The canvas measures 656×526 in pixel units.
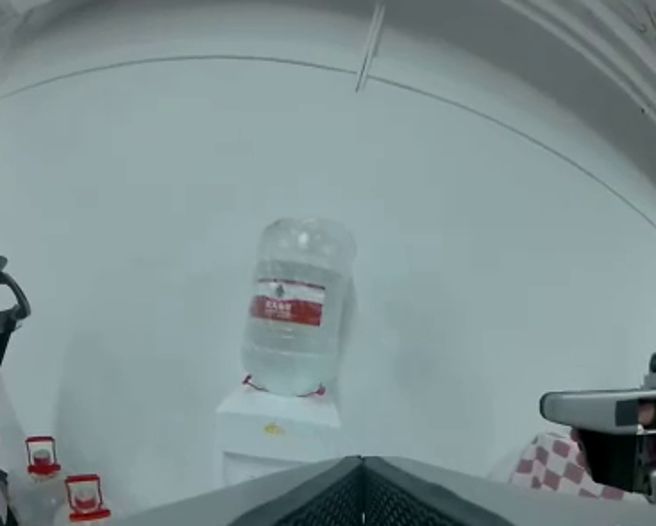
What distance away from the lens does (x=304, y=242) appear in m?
0.665

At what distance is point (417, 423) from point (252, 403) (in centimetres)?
60.0

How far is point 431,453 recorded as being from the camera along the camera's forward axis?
78.0cm

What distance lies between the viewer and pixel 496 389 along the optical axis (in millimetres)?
853

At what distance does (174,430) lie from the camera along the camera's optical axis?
740 millimetres

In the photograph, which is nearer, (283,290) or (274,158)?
(283,290)

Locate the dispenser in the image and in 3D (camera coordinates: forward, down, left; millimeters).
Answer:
(277, 430), at (515, 360, 119)

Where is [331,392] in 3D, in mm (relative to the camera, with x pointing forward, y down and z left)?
(813, 422, -6)

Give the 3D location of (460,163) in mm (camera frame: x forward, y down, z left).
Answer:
(1049, -431, -530)

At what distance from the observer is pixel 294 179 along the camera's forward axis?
0.967m

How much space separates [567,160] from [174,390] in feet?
6.824

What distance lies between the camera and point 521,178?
1074 mm

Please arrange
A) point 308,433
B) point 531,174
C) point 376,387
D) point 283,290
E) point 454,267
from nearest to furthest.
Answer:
point 308,433, point 283,290, point 376,387, point 454,267, point 531,174

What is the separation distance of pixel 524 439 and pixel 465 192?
109.3cm

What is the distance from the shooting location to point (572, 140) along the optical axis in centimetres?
118.5

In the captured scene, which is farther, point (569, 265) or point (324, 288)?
point (569, 265)

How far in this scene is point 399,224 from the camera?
96.2 cm

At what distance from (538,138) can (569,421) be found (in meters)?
1.560
